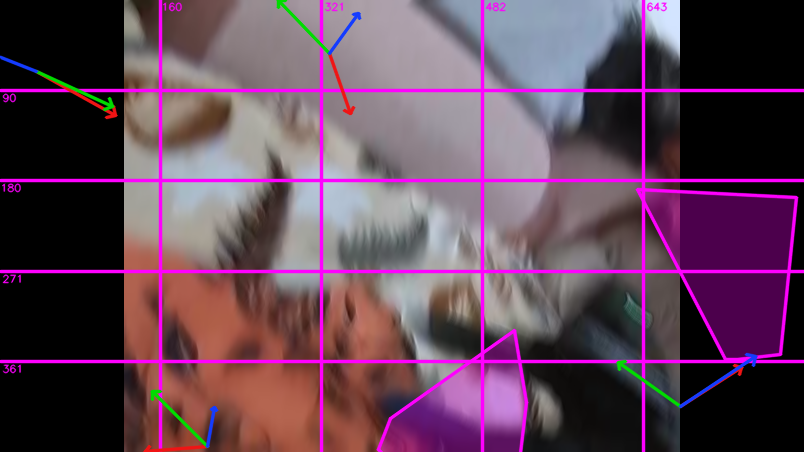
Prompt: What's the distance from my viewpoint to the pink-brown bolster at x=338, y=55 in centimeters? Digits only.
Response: 62.6

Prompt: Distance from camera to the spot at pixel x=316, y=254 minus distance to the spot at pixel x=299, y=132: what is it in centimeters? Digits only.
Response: -15.0

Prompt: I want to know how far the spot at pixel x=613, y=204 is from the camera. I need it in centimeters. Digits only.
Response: 104.1

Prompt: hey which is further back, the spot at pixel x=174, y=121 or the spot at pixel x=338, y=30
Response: spot at pixel x=338, y=30

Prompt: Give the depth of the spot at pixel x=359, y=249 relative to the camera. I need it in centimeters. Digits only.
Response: 46.6

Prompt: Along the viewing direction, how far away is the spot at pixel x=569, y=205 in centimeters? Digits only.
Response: 107.0

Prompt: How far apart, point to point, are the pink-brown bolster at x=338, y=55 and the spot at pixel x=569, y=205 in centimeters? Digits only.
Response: 64.3

